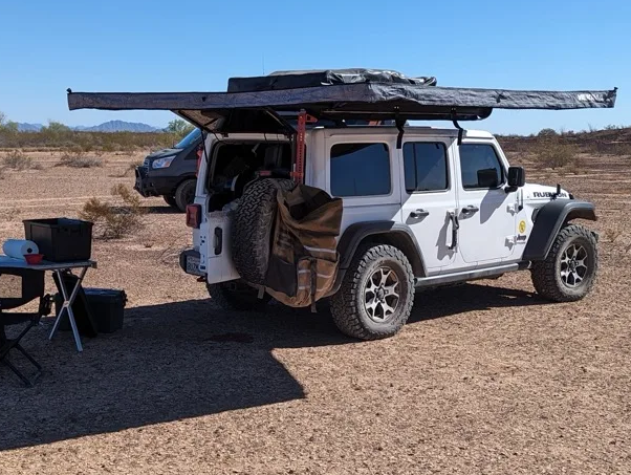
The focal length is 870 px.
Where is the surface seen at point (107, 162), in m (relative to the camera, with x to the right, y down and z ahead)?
(-10.20, -3.70, 41.69)

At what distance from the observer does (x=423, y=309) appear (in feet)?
29.6

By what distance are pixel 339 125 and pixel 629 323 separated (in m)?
3.53

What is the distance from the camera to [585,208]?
9.43 m

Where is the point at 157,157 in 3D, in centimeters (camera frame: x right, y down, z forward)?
(-340, -171, 1839)

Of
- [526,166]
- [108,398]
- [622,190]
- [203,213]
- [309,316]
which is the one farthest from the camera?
[526,166]

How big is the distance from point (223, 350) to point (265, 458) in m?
2.42

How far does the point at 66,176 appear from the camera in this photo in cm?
2999

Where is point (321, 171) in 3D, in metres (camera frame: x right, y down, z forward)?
(0.04, -0.53, 7.02)

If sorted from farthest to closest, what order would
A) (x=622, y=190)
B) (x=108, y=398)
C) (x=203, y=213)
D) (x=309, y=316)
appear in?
(x=622, y=190), (x=309, y=316), (x=203, y=213), (x=108, y=398)

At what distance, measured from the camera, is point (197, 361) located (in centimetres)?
696

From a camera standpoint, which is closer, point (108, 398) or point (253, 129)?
point (108, 398)

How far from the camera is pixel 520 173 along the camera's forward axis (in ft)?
28.3

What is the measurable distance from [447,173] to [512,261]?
4.24 ft

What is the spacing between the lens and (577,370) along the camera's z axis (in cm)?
690

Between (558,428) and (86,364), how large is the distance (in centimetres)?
356

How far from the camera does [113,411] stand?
5656mm

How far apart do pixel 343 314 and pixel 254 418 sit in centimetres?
198

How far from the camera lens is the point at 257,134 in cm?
760

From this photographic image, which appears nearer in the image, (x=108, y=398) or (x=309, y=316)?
(x=108, y=398)

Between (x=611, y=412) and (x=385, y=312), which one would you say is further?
(x=385, y=312)

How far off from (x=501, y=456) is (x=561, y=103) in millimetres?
4004

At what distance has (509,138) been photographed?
7370 centimetres
